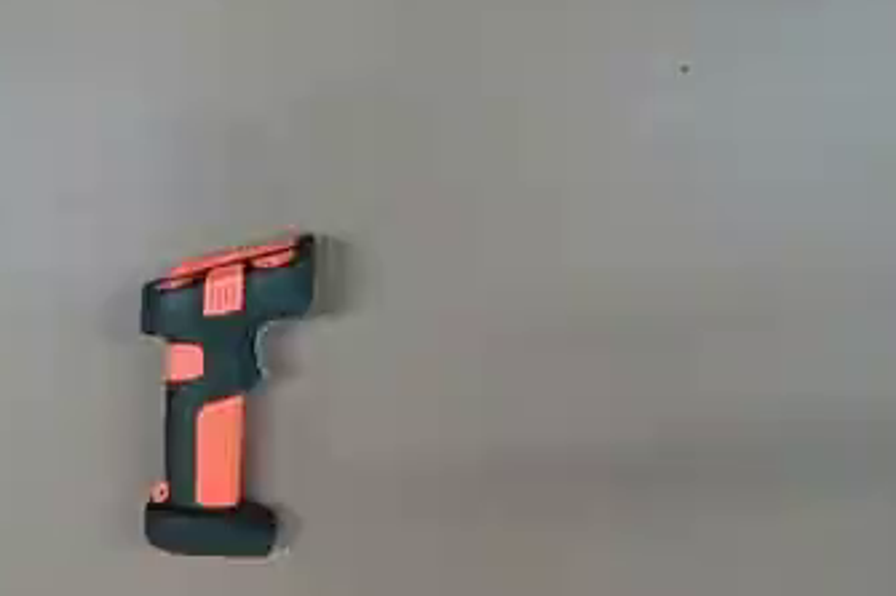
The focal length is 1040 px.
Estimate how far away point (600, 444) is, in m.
0.637
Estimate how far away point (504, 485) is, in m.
0.641
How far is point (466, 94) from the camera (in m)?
0.601
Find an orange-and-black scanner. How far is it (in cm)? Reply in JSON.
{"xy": [207, 308], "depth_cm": 59.4}
